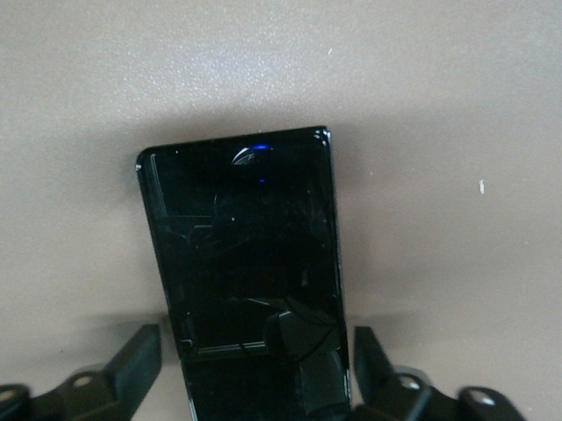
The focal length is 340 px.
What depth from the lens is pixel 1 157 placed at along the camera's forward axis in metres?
0.13

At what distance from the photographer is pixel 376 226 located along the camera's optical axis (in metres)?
0.14

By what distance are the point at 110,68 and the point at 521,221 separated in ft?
0.57

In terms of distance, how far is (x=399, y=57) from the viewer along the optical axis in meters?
0.12

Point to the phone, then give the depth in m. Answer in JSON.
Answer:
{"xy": [241, 238], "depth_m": 0.126}

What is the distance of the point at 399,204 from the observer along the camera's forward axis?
140 mm

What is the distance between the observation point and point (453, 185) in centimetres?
13.8

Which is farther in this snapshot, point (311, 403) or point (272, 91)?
point (311, 403)

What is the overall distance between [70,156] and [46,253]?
0.04 m

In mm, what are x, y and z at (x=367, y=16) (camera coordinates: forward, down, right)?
(121, -70, 30)

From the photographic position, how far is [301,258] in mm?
129

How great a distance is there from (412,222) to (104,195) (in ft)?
0.41

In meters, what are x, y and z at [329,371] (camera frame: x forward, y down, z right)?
(0.142, 0.067, 0.020)

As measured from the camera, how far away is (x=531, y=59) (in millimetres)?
127

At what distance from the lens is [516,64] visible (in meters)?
0.13

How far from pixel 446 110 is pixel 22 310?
193 mm
